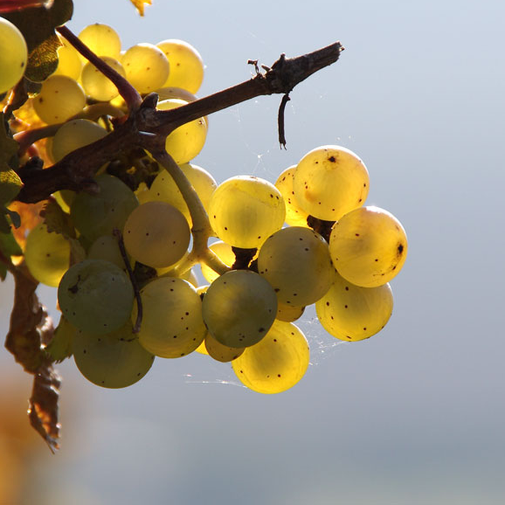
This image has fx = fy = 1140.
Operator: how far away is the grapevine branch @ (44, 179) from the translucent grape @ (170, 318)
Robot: 3.5 cm.
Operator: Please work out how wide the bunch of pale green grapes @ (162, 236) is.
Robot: 6.1 cm.
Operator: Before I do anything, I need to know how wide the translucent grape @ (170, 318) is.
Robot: 1.5 cm.
